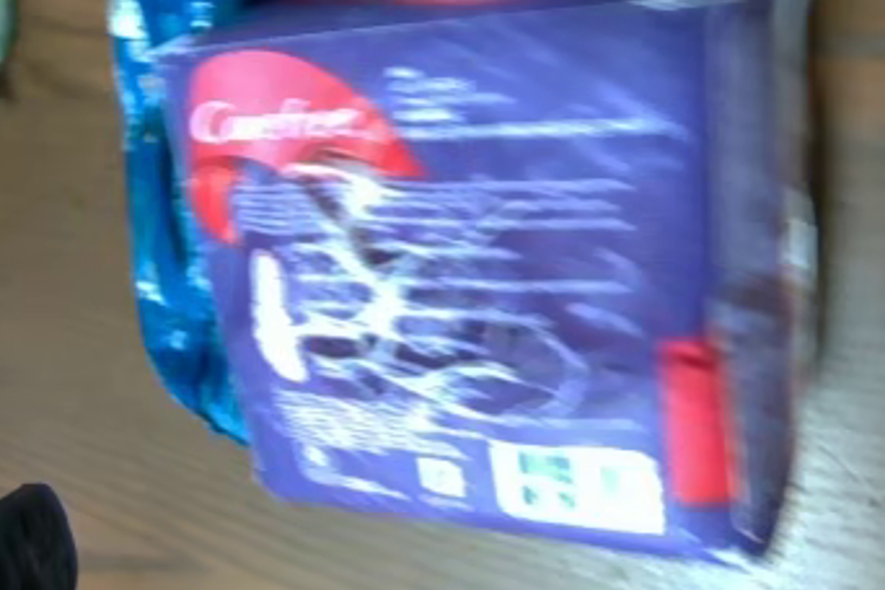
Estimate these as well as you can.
- Does the barcode at pixel (x=588, y=487) sit on the left-hand side of the gripper in this picture? (yes/no)
= No.
- Is the purple package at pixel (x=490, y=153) within a radius of 16 cm around the gripper fingertips? (yes/no)
= Yes.
- How far forward along the tool axis does the barcode at pixel (x=588, y=487) sit relative to the gripper's fingertips in cm?
= 6.3
